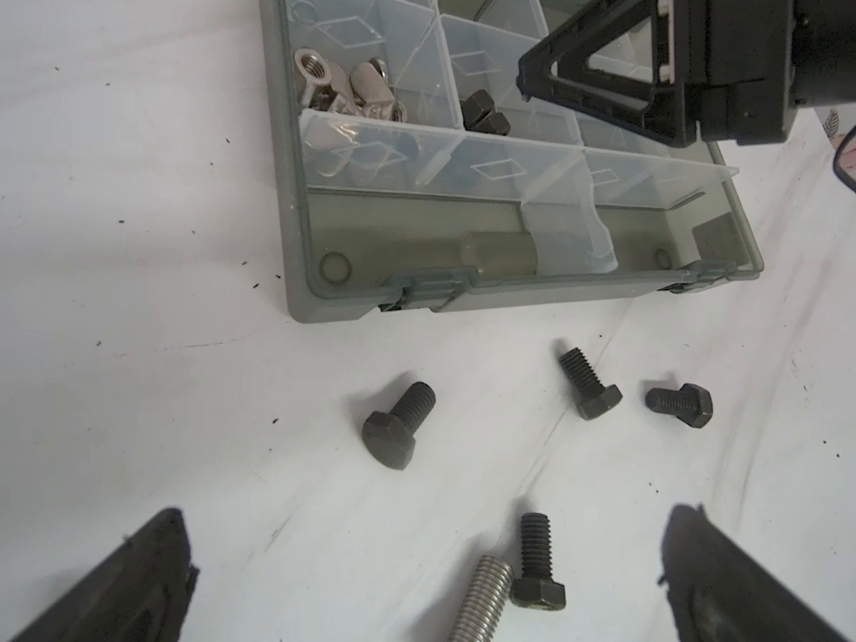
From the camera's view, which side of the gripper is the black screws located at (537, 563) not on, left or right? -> Left
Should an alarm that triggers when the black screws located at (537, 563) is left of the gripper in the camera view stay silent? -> Yes
